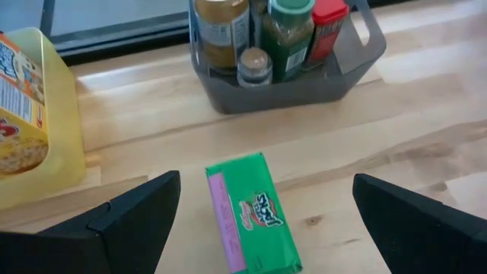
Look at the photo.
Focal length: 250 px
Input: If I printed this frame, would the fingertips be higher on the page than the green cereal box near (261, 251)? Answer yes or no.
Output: Yes.
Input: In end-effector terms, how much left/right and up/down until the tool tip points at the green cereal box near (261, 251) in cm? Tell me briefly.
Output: 0.2 centimetres to the left and 4.7 centimetres down, roughly.
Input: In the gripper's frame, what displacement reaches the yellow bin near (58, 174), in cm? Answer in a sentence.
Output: Using the gripper's own axes, the move from the fingertips to the yellow bin near (58, 174) is 20.2 centimetres to the left, 6.3 centimetres down and 12.5 centimetres forward.
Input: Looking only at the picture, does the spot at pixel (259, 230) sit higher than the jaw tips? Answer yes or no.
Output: No.
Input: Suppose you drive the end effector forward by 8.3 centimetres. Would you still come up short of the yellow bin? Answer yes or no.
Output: Yes
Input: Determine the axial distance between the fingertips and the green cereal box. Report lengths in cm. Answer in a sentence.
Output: That'd be 0.8 centimetres.
